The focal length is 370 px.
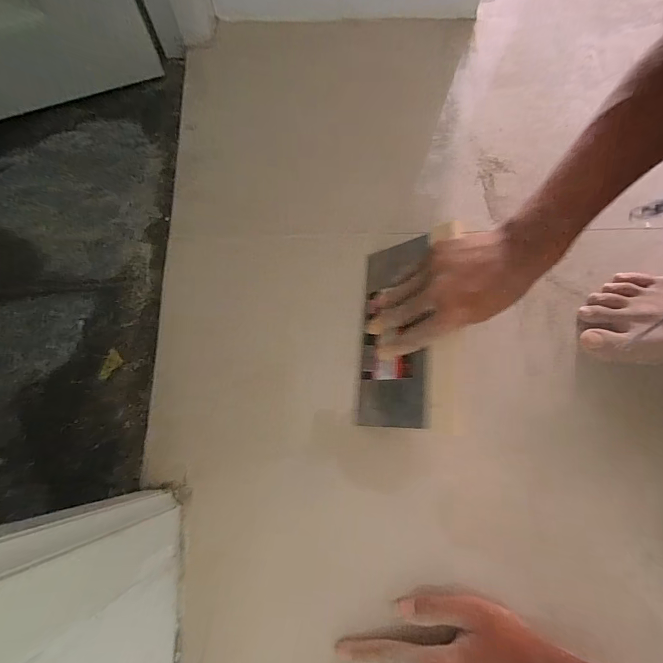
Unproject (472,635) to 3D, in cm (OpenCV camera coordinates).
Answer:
(11.9, 25.6, 31.5)

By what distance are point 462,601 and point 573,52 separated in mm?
728

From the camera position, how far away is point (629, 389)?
15.48 inches

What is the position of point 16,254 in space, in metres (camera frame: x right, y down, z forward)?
(-0.399, -0.098, 0.475)

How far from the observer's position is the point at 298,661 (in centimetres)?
47.7

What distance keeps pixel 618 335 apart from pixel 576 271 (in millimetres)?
90

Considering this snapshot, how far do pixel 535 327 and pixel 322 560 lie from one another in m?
0.477

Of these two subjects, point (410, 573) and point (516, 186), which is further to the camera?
point (410, 573)

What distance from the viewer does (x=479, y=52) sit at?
0.549m

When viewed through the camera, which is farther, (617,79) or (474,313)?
(617,79)

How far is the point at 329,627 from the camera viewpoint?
52.2cm

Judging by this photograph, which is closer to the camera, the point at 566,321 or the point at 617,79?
the point at 566,321

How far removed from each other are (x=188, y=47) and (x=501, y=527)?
2.867 ft

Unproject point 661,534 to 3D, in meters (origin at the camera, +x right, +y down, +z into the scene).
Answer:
(0.323, 0.199, 0.367)

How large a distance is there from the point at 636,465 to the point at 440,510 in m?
0.349

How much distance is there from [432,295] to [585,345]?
0.211 metres

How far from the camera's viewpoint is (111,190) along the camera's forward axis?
498mm

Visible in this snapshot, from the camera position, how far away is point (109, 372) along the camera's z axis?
432 millimetres

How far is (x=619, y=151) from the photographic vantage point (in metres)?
0.295

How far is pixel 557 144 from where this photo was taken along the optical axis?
0.494 metres

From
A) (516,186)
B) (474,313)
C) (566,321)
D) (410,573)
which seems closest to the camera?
(474,313)

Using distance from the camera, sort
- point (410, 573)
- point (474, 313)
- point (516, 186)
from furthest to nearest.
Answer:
point (410, 573), point (516, 186), point (474, 313)

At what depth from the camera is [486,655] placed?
0.305m
